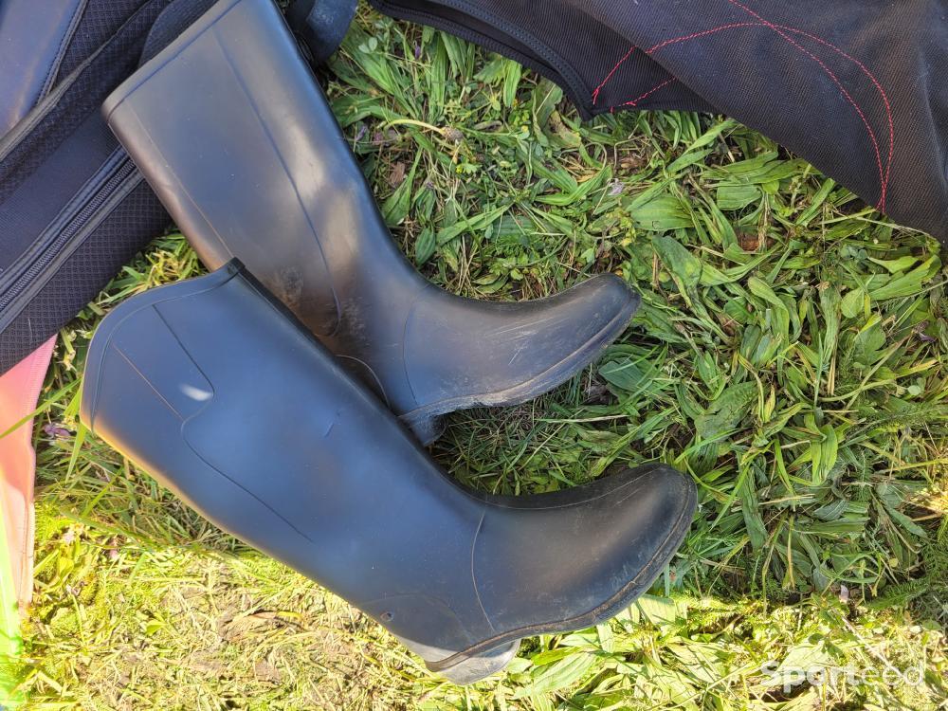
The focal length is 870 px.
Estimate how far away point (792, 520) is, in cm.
76.9
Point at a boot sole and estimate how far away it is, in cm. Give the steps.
Position in the image: (596, 615)
Edges: (450, 680), (697, 505)
Apparent size = sqrt((697 - 450)^2 + (680 - 505)^2) = 303 px
Actual size: about 24.4 cm
Distance = focal length * actual size / apparent size = 870 * 24.4 / 303 = 70.1 cm
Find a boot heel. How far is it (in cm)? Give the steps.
Position in the image: (474, 664)
Edges: (430, 670), (516, 654)
Apparent size = sqrt((516 - 430)^2 + (670 - 654)^2) = 87 px
Actual size: about 7.4 cm
Distance = focal length * actual size / apparent size = 870 * 7.4 / 87 = 74.0 cm
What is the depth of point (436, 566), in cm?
70.6
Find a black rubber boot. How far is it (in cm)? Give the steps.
Position in the image: (360, 481)
Edges: (90, 348), (621, 609)
Apparent size = sqrt((621 - 90)^2 + (609 - 348)^2) = 592 px
Actual size: about 46.6 cm
Distance = focal length * actual size / apparent size = 870 * 46.6 / 592 = 68.5 cm
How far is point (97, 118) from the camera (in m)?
0.747
